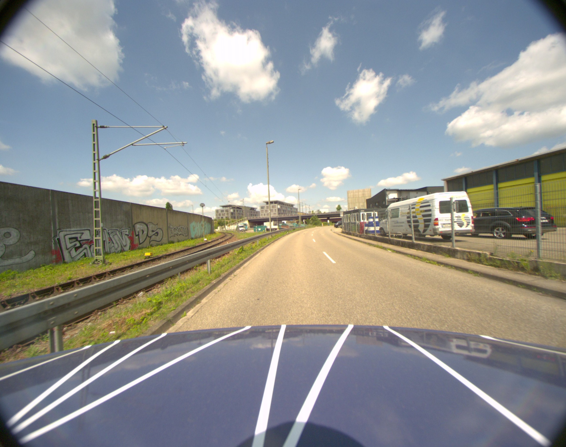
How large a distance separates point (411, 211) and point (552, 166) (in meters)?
17.9

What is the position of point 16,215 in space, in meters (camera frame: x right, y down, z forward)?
(-12.08, -0.48, 8.97)

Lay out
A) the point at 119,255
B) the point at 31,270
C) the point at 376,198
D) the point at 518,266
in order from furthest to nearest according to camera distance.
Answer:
the point at 376,198 > the point at 119,255 > the point at 31,270 > the point at 518,266

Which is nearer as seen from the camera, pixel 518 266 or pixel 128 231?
pixel 518 266

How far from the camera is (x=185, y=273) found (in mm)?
4574

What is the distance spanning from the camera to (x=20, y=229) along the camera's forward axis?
906 cm

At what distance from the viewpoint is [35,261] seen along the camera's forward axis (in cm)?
955

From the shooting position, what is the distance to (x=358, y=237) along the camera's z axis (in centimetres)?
1886

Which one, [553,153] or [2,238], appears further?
[553,153]

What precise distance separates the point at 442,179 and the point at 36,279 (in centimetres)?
3624

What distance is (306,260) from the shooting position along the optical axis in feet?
29.1

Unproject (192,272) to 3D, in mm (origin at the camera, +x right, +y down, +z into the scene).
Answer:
(-2270, 1154, 4903)

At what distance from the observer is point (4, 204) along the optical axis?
28.2 feet

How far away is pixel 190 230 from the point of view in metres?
29.2

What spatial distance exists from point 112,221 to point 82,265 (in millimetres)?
4593

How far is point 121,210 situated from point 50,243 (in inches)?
219

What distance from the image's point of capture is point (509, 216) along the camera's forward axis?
5.51m

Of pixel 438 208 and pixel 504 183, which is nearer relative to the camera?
pixel 438 208

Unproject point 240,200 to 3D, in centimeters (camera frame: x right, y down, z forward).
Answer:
(-931, -537, 4282)

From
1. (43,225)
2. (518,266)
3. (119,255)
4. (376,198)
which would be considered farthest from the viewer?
(376,198)

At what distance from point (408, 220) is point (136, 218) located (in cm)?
2085

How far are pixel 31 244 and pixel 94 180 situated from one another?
4020mm

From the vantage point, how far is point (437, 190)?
127ft
